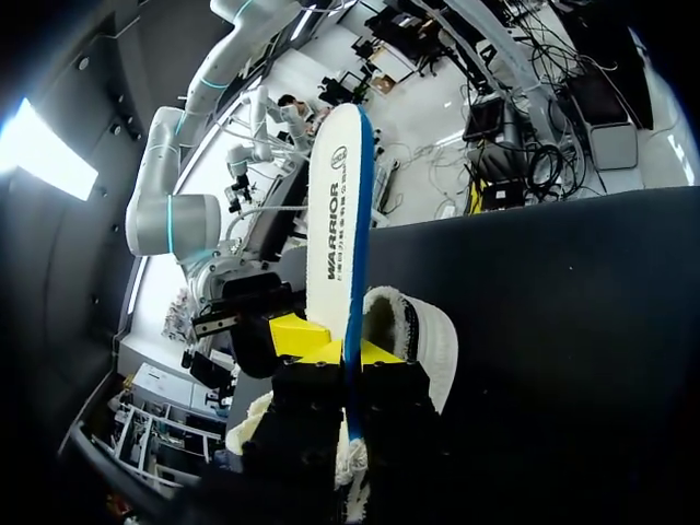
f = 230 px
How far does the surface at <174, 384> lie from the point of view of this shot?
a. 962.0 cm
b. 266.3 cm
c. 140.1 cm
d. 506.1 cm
b.
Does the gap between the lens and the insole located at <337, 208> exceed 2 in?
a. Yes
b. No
a.
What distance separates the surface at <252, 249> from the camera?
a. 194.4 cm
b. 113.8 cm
b.
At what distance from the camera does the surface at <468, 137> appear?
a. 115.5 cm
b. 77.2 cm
b.
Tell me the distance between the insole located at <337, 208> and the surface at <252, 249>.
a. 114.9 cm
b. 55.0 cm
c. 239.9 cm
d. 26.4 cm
a.
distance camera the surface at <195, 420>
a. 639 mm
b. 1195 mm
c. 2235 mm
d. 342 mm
c.
